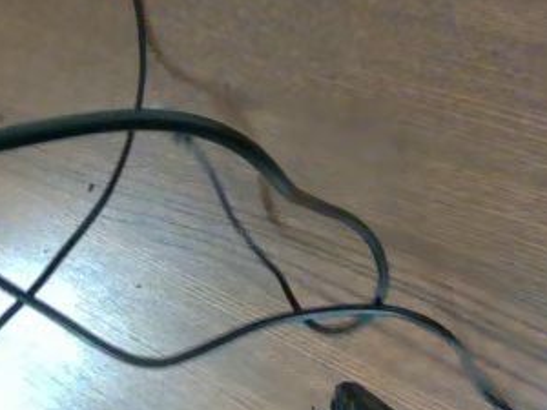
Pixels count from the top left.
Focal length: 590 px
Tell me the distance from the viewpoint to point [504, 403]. The camera sees point [504, 403] at a depth of 26.5 centimeters.
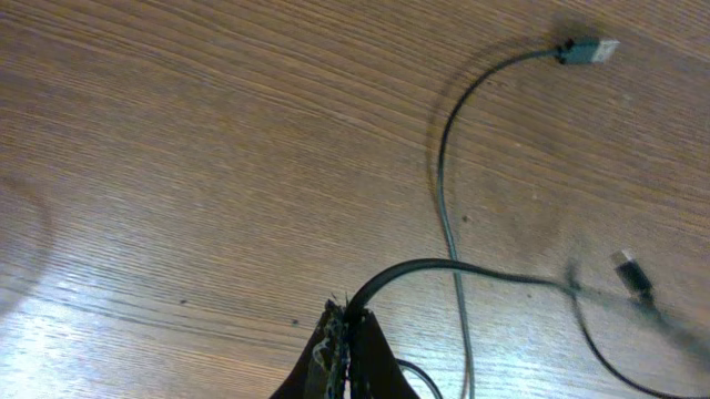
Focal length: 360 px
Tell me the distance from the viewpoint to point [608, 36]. The camera sees point [608, 36] at a depth of 21.5 centimeters.
